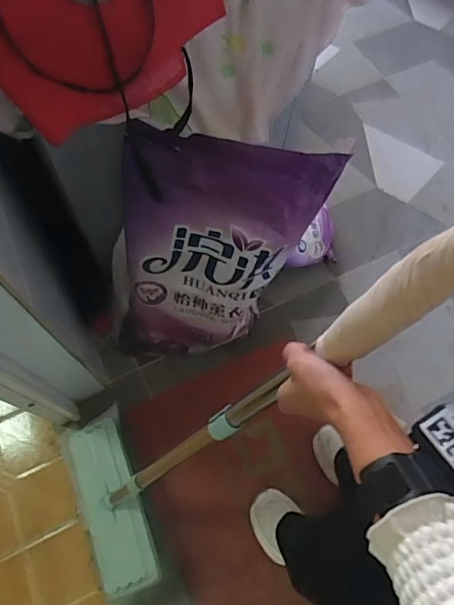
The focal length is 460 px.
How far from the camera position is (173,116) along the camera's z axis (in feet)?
2.397

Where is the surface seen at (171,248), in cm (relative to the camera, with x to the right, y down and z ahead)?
(-10.6, -10.5, 85.8)

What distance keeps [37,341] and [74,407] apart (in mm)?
399

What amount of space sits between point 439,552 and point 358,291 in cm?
110.3

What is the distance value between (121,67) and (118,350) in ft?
2.612

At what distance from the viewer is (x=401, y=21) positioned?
1.730 m

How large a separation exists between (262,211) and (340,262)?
0.728 m

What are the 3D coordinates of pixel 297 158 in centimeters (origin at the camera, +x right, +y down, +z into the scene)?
(10.6, -22.0, 68.1)

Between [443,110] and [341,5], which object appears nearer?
[341,5]

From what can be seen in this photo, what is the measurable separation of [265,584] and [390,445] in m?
0.886

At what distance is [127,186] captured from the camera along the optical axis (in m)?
0.749

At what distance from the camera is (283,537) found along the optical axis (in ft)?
3.544

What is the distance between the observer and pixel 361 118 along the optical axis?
1608mm

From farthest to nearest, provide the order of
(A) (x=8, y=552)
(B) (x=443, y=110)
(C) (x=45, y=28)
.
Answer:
1. (B) (x=443, y=110)
2. (A) (x=8, y=552)
3. (C) (x=45, y=28)

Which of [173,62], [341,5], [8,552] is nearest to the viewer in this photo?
[173,62]

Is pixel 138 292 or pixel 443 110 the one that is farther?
pixel 443 110

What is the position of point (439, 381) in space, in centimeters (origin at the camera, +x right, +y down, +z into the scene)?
(56.3, 20.2, 130.5)

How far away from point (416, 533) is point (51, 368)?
747 millimetres

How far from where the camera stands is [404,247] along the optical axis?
57.59 inches

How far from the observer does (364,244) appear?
146.3cm

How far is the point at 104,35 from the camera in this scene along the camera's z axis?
564mm

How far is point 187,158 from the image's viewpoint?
0.703 meters

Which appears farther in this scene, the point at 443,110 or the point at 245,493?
the point at 443,110
